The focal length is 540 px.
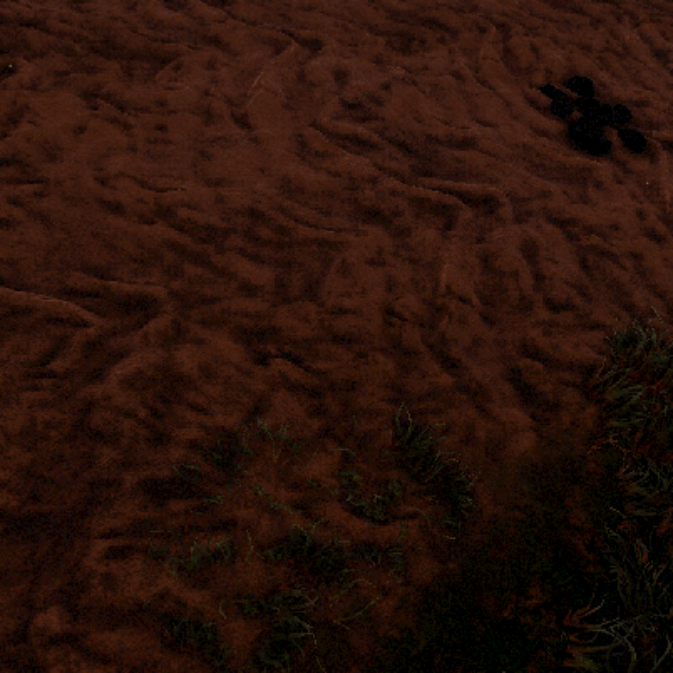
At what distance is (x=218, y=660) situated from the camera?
1.08 metres

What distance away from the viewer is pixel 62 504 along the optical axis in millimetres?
1300

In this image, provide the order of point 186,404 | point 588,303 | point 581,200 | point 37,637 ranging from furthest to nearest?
point 581,200
point 588,303
point 186,404
point 37,637

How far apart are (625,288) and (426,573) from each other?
1386mm

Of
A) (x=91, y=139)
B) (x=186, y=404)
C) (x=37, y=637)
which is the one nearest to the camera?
(x=37, y=637)

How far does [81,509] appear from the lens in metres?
1.29

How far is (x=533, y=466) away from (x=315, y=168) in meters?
1.47

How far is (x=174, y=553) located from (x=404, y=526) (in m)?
0.52

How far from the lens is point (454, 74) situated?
2960 millimetres

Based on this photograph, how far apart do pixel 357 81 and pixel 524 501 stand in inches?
85.4

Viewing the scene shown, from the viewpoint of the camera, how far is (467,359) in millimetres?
1651

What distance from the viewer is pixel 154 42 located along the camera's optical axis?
8.82ft

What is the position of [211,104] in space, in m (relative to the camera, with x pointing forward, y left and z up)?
(2.42, 0.50, 0.96)

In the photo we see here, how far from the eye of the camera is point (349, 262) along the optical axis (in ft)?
6.20

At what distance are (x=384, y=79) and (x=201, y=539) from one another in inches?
94.3

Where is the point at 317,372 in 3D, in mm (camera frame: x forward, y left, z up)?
(1575, 46, -109)

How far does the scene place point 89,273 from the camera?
1765mm

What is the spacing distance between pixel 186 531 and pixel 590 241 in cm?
181

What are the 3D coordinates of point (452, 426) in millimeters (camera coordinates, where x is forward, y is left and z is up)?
(1494, -339, -260)

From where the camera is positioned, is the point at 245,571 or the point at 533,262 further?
the point at 533,262

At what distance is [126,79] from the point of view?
250cm

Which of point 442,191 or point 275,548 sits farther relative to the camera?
point 442,191

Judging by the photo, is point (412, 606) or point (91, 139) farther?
point (91, 139)
